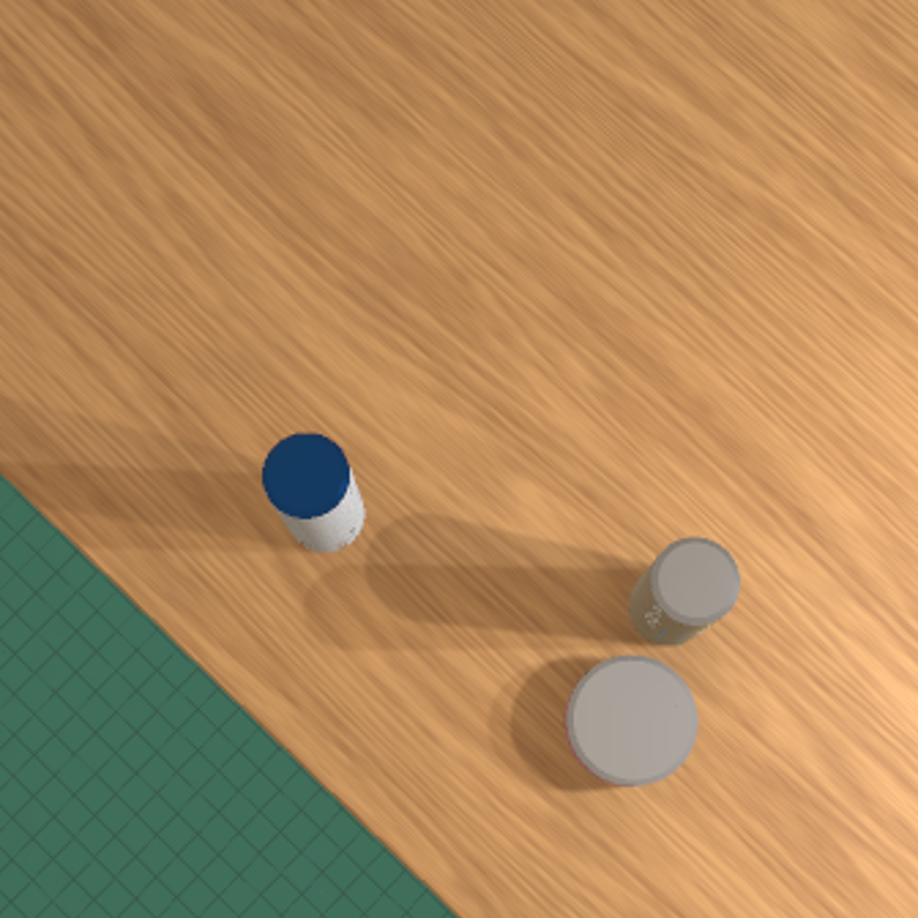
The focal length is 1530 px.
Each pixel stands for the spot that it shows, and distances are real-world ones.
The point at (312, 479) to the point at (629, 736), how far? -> 26.6 centimeters
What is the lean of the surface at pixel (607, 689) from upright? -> 90°
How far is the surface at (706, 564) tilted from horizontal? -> 1°
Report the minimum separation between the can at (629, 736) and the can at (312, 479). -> 17.9 centimeters
